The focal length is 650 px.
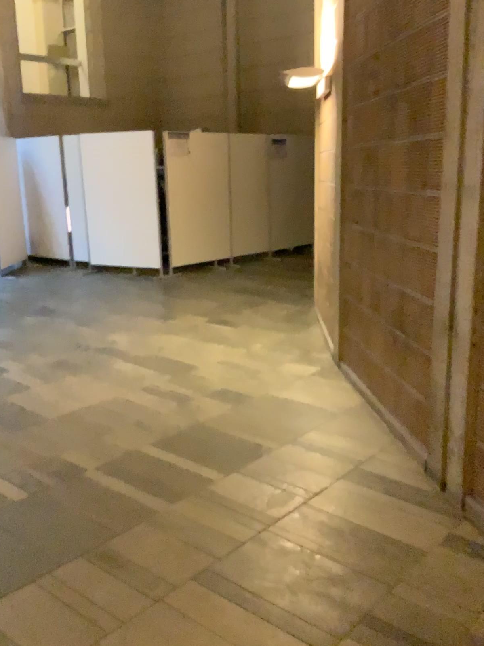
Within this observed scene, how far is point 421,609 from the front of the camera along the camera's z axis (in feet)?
7.21

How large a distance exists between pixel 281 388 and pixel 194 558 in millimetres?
1958

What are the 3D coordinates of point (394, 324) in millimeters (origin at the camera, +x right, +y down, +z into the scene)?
(854, 9, 3643)

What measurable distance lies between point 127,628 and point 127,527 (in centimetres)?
62

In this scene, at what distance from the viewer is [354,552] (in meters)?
2.53

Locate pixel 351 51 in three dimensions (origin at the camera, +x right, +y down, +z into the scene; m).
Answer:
(0.72, -1.78, 4.28)

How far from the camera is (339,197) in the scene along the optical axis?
474 centimetres

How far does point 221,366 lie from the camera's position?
15.6 ft

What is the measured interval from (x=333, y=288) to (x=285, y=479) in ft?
7.07

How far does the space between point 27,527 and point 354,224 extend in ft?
9.13

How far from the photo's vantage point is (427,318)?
122 inches

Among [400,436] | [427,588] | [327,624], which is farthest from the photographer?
[400,436]

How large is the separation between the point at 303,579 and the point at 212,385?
2.16 m

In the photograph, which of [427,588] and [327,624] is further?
[427,588]

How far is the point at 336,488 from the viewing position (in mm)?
3023

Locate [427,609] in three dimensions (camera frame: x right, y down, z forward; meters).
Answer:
(0.63, 0.97, 2.20)

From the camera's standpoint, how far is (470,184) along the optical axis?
2619 millimetres

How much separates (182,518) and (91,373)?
2.12m

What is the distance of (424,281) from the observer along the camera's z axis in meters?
3.14

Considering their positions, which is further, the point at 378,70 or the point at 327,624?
the point at 378,70

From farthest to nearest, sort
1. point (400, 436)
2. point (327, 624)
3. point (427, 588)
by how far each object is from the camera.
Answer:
point (400, 436) → point (427, 588) → point (327, 624)

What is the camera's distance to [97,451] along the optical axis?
345cm

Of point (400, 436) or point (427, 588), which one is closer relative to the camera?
point (427, 588)
